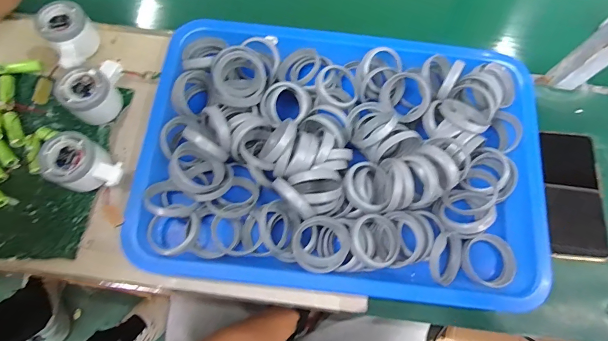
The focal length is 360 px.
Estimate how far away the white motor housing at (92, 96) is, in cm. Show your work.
Edge pixels: (53, 94), (121, 94)
Real size ≈ 8.7 cm
Apparent size = 121 - 53 = 68 px
Depth = focal length * real size / apparent size = 360 * 8.7 / 68 = 46.1 cm
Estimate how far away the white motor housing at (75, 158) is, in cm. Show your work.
Edge pixels: (38, 162), (122, 163)
Real size ≈ 9.9 cm
Apparent size = sqrt((122 - 38)^2 + (163 - 162)^2) = 84 px
Depth = focal length * real size / apparent size = 360 * 9.9 / 84 = 42.4 cm
